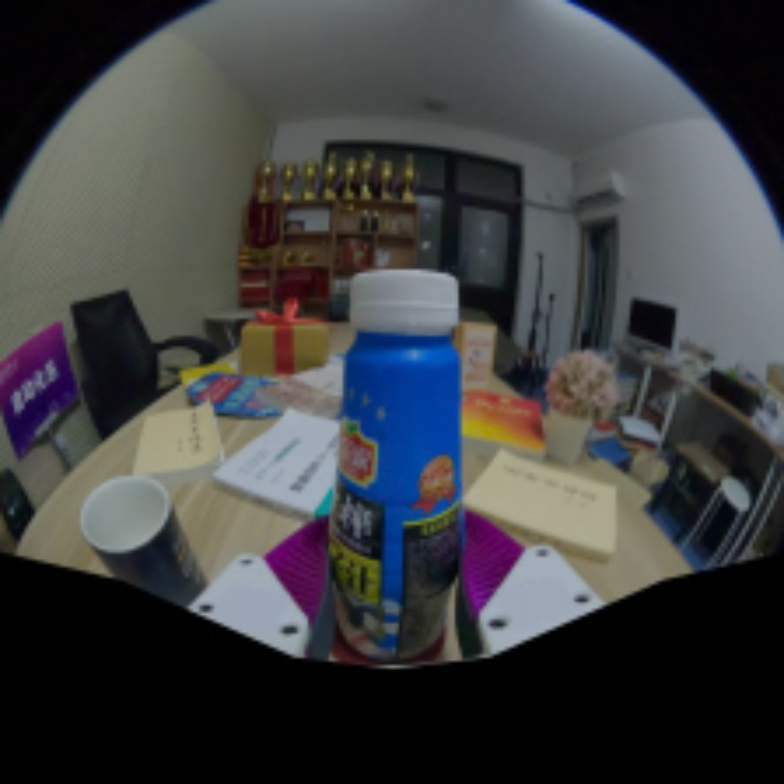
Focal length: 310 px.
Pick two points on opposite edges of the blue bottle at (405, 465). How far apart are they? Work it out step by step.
Actual size ≈ 3.8 cm
Opposite edges: (341, 465), (460, 465)
Size in the image = 460 - 341 = 119 px
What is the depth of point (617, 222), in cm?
205.9
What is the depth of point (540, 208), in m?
2.87
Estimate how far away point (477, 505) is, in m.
0.31
